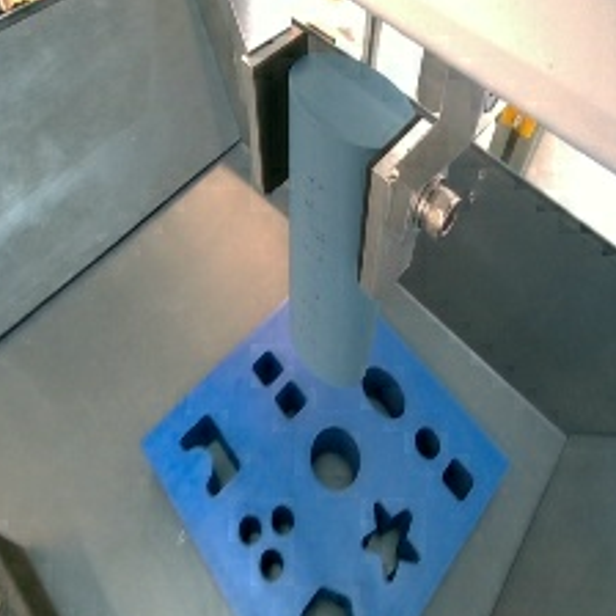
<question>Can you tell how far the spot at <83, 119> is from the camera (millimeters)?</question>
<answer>Approximately 497 mm</answer>
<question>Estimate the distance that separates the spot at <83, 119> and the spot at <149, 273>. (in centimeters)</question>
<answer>Approximately 15.5 cm</answer>
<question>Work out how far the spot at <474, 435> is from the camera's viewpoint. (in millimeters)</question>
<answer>Approximately 381 mm</answer>
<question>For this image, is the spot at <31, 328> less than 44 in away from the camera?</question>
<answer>Yes</answer>
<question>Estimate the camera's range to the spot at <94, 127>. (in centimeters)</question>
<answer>Approximately 50.4 cm</answer>
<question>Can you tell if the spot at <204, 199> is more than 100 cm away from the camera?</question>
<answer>No</answer>
